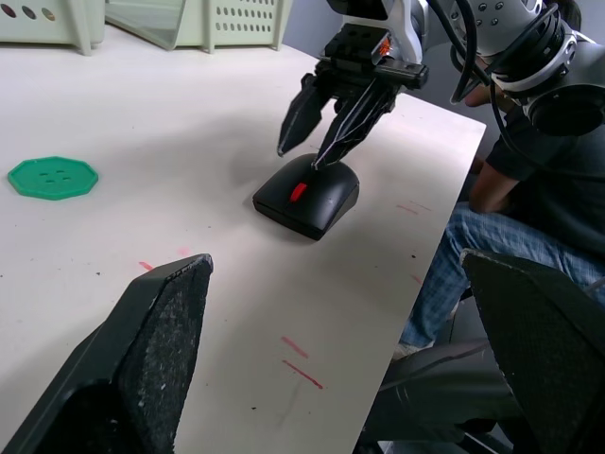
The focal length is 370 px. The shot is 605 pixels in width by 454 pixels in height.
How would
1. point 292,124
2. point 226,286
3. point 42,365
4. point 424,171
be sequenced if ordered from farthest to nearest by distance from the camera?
point 424,171 → point 292,124 → point 226,286 → point 42,365

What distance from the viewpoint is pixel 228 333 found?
172 millimetres

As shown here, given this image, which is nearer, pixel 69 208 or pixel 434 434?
pixel 69 208

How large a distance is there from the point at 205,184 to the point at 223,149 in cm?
6.5

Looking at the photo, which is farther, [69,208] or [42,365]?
[69,208]

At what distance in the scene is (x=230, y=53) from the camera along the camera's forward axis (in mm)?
632

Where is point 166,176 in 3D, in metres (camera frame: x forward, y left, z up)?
(0.266, 0.097, 0.037)

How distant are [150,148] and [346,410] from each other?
0.24 m

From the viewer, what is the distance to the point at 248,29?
65.7 cm

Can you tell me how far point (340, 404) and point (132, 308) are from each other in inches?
4.72

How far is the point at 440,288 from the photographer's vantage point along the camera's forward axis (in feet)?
3.35

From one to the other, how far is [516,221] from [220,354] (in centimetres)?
96.4

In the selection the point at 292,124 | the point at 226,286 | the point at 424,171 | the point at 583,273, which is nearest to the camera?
the point at 226,286

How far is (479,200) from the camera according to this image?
3.141ft

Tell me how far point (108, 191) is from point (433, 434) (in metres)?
0.44

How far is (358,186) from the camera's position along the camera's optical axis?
0.31m

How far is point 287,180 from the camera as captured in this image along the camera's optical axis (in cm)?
27.2

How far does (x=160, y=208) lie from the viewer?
234 millimetres

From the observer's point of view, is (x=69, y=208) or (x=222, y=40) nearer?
(x=69, y=208)

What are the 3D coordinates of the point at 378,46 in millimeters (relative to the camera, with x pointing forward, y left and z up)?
(231, -48, 114)

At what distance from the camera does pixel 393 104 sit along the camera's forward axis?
0.872 ft

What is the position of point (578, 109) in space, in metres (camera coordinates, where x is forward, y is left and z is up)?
(0.298, -0.225, 0.098)

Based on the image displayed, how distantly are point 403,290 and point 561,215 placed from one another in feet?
2.73
